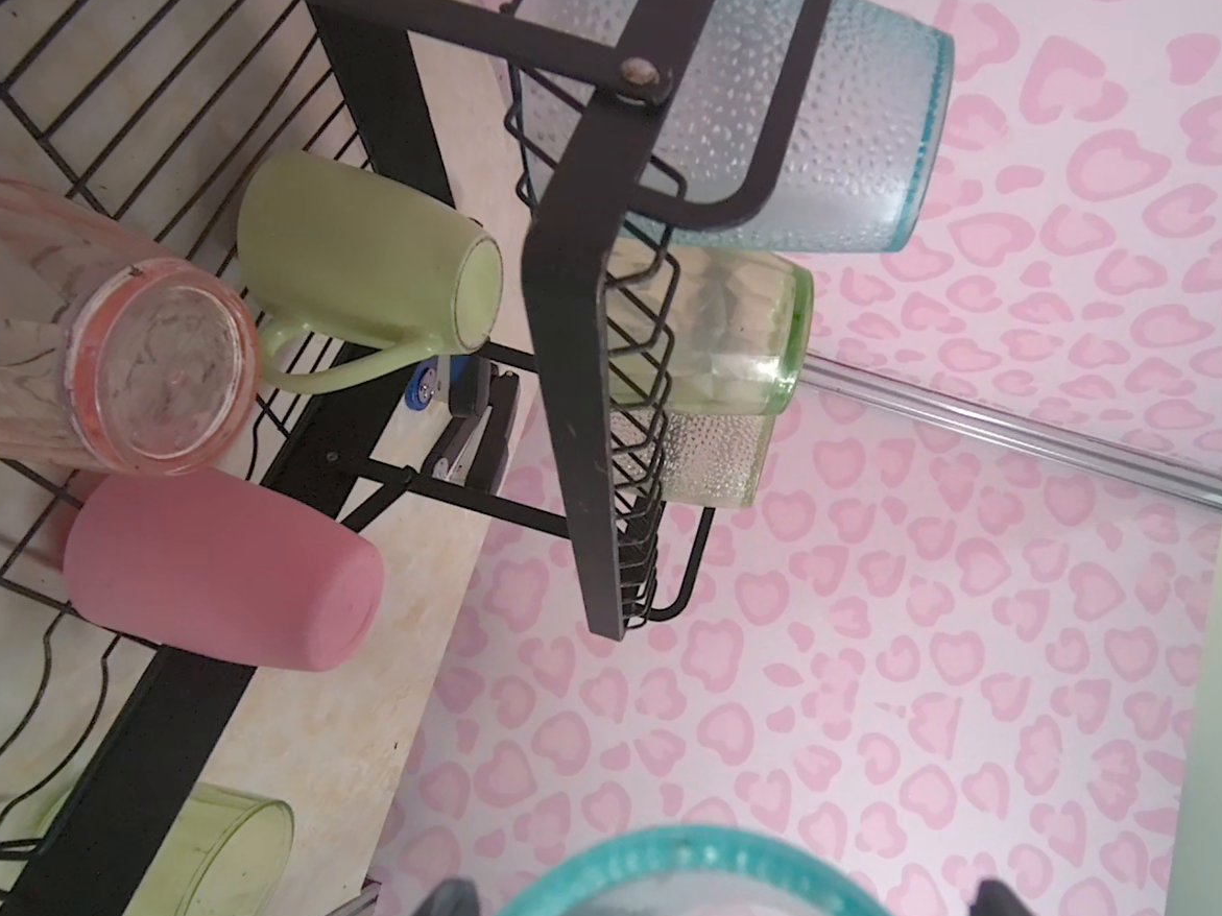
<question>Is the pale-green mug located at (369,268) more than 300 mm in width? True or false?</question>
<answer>False.</answer>
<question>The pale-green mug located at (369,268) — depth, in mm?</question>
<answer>Around 336 mm.</answer>
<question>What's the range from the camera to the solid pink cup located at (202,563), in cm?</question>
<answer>The camera is 29.6 cm from the solid pink cup located at (202,563).</answer>
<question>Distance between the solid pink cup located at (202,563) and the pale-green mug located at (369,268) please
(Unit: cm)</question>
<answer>Approximately 14.5 cm.</answer>
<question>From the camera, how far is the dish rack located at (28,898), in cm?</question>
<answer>Close to 31.2 cm.</answer>
